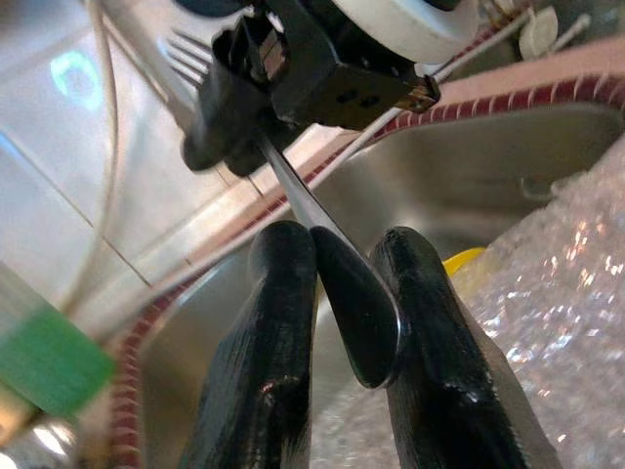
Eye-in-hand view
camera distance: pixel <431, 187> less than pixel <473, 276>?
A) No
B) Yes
A)
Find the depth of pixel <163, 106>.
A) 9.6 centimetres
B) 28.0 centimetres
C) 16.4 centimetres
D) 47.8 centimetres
D)
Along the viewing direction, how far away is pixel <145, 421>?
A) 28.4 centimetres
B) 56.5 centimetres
A)
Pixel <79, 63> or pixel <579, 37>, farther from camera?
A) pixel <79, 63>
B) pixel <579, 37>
B)
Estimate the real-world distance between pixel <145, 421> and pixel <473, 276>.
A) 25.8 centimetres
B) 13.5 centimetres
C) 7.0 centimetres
A)
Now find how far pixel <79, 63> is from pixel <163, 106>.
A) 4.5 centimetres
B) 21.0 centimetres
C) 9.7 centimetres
C)
